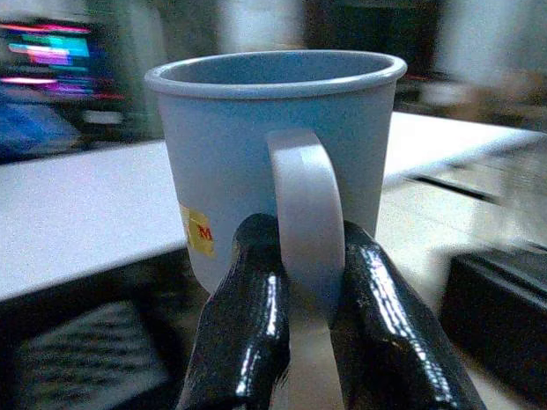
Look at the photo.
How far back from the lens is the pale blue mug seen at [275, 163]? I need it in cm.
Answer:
Its depth is about 7.3 cm.
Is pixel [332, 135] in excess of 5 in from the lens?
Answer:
No
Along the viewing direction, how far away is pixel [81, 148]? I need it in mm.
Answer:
Somewhere near 993 mm.
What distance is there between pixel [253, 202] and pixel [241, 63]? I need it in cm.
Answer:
Around 7.2 cm.
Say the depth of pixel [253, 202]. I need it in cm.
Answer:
Approximately 9.8 cm.
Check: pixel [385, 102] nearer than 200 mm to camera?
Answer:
Yes
